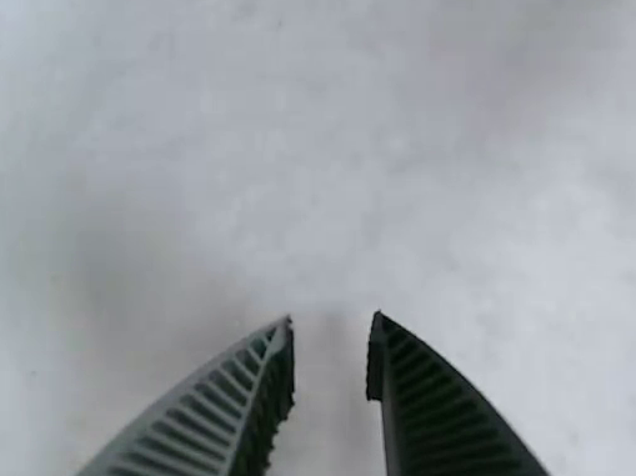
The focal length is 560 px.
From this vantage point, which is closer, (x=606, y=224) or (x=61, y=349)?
(x=606, y=224)

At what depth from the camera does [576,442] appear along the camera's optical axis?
0.461ft

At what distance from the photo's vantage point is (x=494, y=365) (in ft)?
0.485

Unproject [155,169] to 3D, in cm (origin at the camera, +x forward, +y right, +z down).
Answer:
(18.5, -5.3, -2.2)

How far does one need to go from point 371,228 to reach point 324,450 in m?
0.064

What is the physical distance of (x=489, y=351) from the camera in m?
0.148

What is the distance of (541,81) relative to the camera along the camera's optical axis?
150 mm

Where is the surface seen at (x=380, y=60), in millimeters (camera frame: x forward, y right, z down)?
(164, 18, -52)

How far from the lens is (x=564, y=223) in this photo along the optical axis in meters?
0.146

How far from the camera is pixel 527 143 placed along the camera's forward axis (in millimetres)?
150

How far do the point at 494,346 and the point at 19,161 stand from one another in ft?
0.562

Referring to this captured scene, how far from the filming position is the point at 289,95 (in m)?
0.173

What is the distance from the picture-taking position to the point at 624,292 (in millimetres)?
140

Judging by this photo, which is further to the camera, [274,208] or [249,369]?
[274,208]

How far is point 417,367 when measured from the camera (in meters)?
0.101

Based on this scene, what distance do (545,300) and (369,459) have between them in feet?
0.210

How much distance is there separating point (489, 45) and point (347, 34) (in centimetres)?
4.1

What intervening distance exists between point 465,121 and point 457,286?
0.150ft

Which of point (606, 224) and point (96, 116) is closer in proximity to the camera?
point (606, 224)

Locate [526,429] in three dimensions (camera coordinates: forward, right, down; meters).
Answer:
(0.144, 0.053, 0.049)

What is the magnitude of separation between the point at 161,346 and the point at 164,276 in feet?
0.073
